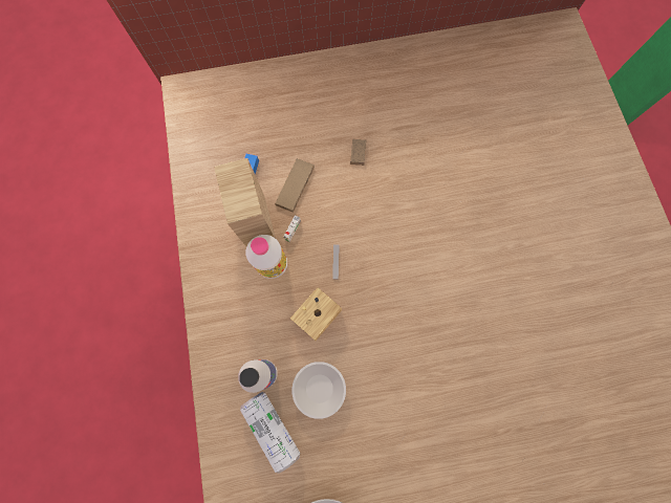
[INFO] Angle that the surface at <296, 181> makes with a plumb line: 90°
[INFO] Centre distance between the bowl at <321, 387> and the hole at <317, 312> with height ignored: 0.141 m
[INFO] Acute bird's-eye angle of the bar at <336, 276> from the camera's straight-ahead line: 2°
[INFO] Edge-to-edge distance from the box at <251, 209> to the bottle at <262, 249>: 0.009 m
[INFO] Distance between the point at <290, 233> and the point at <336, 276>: 0.130 m
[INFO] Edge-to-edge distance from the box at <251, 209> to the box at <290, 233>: 0.017 m
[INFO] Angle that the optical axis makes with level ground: 75°
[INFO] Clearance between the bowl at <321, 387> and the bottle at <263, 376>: 0.036 m
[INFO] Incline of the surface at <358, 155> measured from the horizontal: 0°
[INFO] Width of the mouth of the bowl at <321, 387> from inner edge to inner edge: 0.093 m
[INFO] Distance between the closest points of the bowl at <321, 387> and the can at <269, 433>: 0.037 m
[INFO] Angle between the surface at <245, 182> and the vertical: 90°
